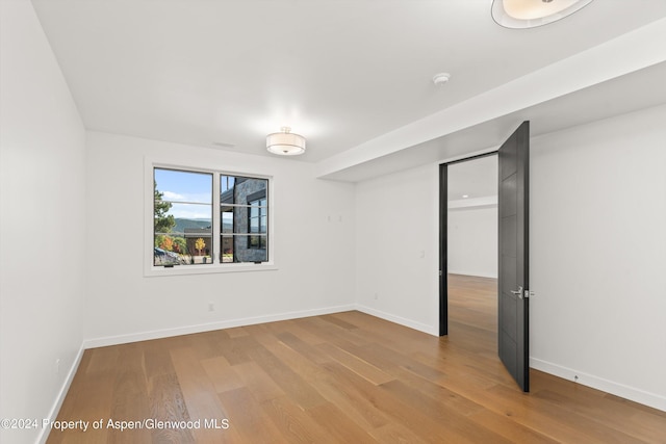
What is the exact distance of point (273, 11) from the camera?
1.92m

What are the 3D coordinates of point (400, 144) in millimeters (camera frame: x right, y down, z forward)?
(819, -952, 3955)

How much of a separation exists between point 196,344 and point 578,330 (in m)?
4.24

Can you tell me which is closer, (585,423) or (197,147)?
(585,423)

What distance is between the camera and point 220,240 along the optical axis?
502 centimetres

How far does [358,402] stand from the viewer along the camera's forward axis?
269cm

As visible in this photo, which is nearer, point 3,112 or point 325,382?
point 3,112

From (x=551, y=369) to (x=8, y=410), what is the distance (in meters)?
4.15

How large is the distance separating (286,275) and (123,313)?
232cm

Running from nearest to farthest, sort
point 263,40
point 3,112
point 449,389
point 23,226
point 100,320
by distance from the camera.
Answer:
point 3,112
point 23,226
point 263,40
point 449,389
point 100,320

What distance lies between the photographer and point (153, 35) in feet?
7.06

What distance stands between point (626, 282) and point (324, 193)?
13.9 ft

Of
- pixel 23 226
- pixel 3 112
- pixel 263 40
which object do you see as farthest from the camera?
pixel 263 40

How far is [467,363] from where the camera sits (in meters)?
3.52

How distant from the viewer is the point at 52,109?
2350 mm

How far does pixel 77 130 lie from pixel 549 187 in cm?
497

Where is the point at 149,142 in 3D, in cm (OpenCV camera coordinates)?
(-250, -108, 441)

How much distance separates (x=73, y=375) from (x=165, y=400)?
3.91ft

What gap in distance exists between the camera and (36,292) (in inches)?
78.4

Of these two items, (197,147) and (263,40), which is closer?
(263,40)

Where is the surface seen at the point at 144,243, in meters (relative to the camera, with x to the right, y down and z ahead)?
(-2.52, 0.29, 4.33)

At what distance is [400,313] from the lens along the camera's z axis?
5160 millimetres

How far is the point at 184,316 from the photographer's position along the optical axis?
15.0 ft
